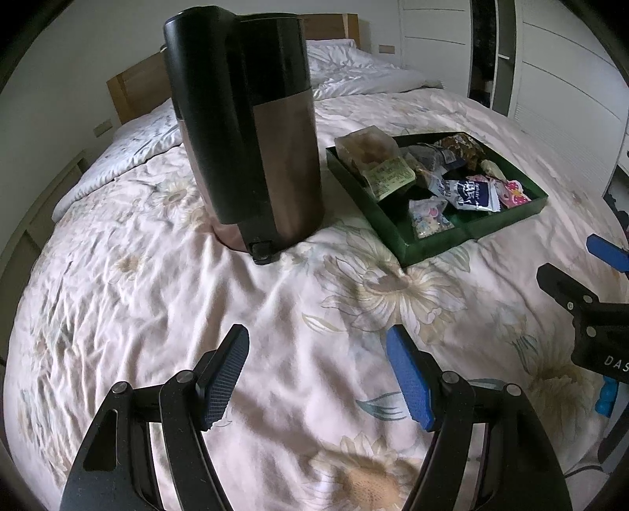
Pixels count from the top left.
Prompt: Is the green tray seen at 433,248 out past 50 centimeters from the camera? True or false?
Response: false

Prompt: Looking at this photo, what's the depth of the pale green packet seen at 389,179?
Response: 26.1 centimeters

Prompt: Given the surface at 412,79 and the surface at 493,250, return the one closer to the camera.
Response: the surface at 493,250

Prompt: Say which is nearer to the lens: the surface at 423,245 or the surface at 359,348.
Response: the surface at 359,348

Prompt: Not the pixel distance, the real one: how far is the pale green packet seen at 389,179 from the green tray seen at 433,248?
Response: 10.0 centimeters

Prompt: Compare the surface at 210,236 with the surface at 294,198: which one is closer to the camera?
Response: the surface at 294,198

